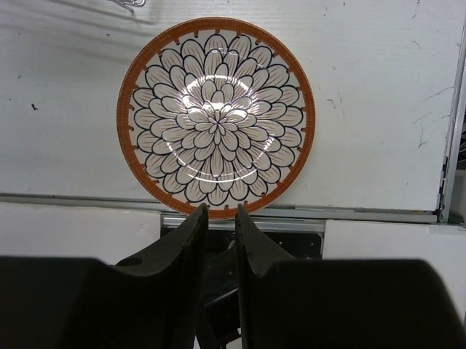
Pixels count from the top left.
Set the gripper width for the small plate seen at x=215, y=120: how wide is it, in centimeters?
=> 20.2 centimeters
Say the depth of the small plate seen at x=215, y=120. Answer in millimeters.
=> 319 millimeters
